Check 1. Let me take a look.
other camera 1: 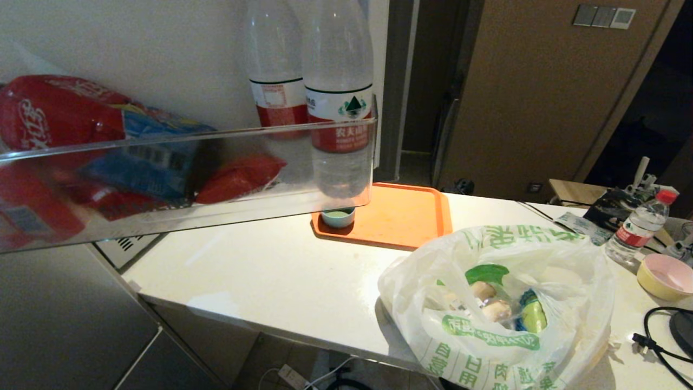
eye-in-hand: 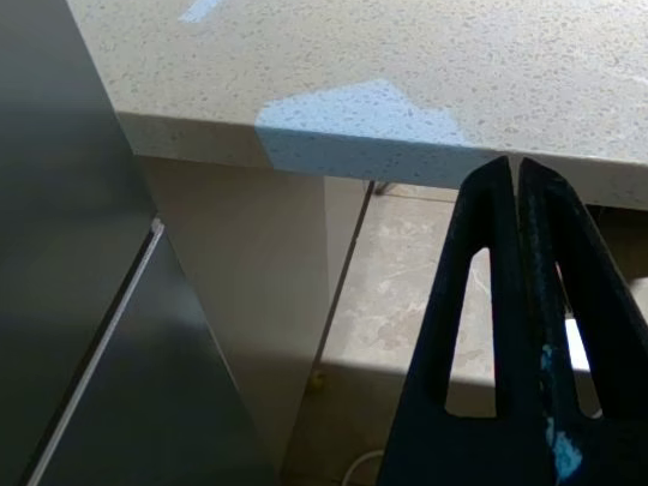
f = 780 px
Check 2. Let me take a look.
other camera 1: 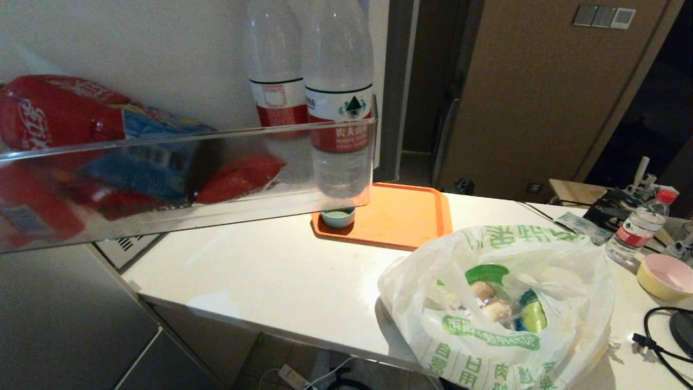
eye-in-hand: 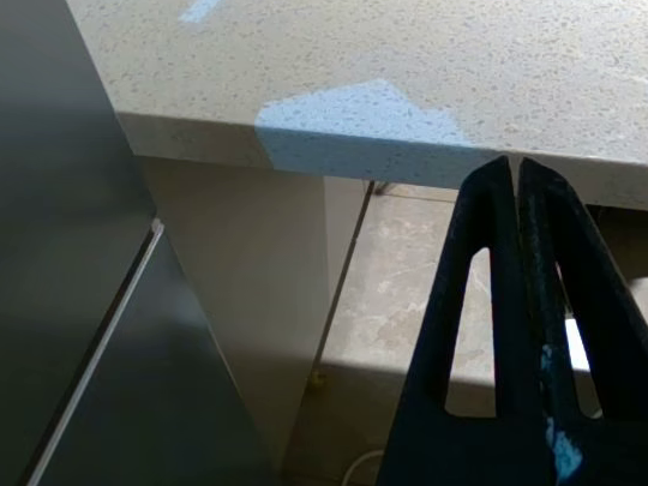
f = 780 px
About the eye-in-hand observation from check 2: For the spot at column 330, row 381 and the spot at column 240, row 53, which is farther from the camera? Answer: The spot at column 330, row 381
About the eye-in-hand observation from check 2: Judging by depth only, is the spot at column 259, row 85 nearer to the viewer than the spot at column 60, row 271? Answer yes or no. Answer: No
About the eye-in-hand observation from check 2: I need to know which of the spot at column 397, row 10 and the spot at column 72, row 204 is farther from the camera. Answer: The spot at column 397, row 10
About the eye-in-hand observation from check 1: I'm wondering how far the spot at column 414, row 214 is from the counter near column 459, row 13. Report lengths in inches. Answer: 39.0 in
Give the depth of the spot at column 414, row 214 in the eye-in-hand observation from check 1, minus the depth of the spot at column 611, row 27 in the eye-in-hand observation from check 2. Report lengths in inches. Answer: 40.2 in
